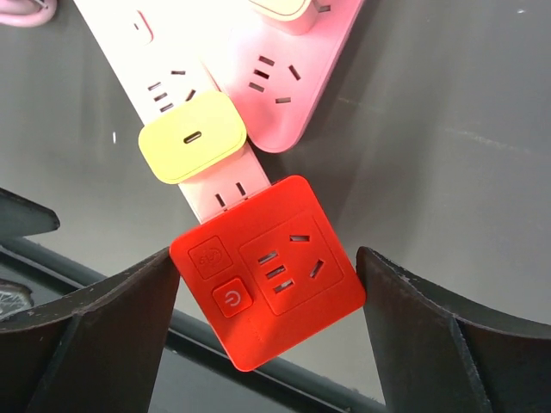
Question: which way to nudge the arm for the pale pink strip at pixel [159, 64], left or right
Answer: Left

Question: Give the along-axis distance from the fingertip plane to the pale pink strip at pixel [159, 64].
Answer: ~0.09 m

